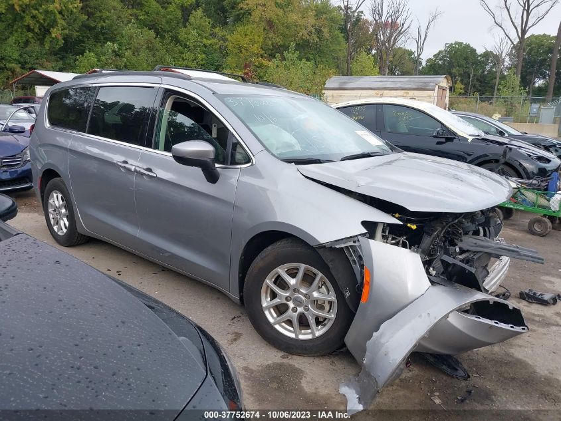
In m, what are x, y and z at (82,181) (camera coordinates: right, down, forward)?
(-1.92, -0.28, 4.30)

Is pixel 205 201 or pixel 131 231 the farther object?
pixel 131 231

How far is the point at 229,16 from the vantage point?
44371mm

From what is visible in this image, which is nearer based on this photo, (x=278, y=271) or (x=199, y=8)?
(x=278, y=271)

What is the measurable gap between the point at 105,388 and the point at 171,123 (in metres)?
2.69

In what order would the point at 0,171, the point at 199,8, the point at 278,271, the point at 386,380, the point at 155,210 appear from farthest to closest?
1. the point at 199,8
2. the point at 0,171
3. the point at 155,210
4. the point at 278,271
5. the point at 386,380

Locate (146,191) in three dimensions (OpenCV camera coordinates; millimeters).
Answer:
(-1102, -159, 3646)

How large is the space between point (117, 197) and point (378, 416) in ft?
9.10

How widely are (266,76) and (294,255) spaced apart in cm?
2586

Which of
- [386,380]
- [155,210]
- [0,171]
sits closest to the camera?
[386,380]

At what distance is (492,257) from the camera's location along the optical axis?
3081mm

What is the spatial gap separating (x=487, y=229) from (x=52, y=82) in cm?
3200

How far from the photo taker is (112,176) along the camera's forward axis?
394cm

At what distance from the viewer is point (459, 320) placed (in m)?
2.40

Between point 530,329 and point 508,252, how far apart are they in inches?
47.5

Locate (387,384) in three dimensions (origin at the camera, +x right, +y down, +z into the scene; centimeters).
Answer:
(55, 90, 230)

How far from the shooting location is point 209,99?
339 cm

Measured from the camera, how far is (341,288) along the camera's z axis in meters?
2.66

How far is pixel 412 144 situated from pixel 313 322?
5.05m

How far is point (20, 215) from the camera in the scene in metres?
6.44

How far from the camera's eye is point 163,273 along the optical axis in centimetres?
435

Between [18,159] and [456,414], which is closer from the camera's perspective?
[456,414]

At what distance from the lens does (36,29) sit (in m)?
34.5
